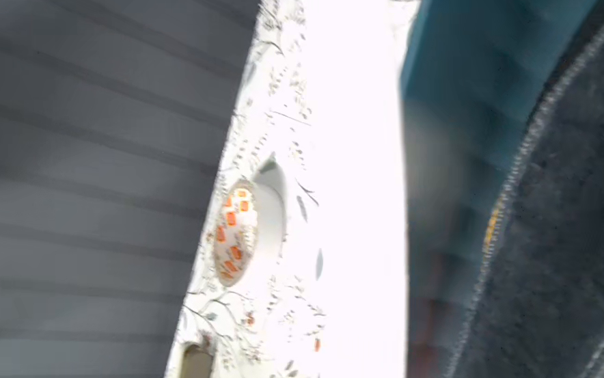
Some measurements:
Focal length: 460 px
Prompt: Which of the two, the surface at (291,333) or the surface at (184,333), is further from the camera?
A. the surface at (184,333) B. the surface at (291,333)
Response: A

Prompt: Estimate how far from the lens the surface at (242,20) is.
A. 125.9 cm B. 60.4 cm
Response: B

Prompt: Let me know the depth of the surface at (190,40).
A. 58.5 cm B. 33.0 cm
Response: A

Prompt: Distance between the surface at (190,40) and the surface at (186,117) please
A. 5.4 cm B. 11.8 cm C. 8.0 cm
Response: C

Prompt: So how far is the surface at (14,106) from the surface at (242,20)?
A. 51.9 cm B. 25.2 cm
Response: B

